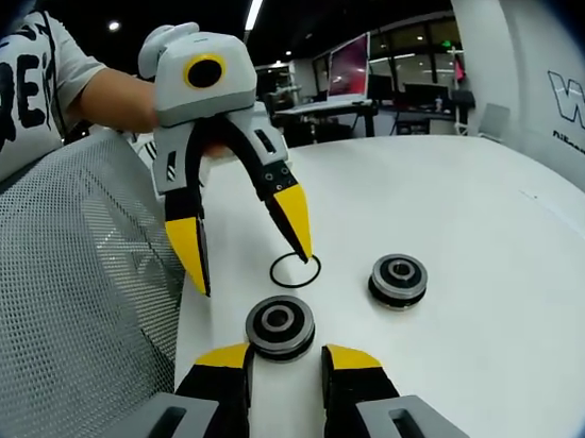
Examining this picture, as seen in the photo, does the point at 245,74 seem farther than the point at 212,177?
No

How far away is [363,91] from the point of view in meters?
0.569

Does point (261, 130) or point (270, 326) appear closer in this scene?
point (270, 326)

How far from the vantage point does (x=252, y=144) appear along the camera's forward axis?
0.497 feet

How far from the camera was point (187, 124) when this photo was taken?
0.150m

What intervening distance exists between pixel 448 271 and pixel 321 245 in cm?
12.1

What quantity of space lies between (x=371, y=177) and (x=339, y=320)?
268mm

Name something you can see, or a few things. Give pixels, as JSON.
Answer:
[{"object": "loose black rubber ring", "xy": [295, 286]}]

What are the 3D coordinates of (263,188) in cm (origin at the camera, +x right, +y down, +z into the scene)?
(-1.9, -2.0, 14.7)

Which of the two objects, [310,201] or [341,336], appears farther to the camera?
[310,201]

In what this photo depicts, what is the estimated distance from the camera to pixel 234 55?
120 millimetres

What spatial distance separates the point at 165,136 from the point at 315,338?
17.9 cm

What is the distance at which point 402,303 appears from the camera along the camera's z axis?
0.129 metres

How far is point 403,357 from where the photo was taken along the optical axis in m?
0.104

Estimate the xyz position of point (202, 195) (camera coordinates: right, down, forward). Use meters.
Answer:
(-0.159, -0.044, 0.376)

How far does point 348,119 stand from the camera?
2109 millimetres

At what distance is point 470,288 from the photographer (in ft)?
0.439

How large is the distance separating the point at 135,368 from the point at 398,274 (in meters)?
0.206
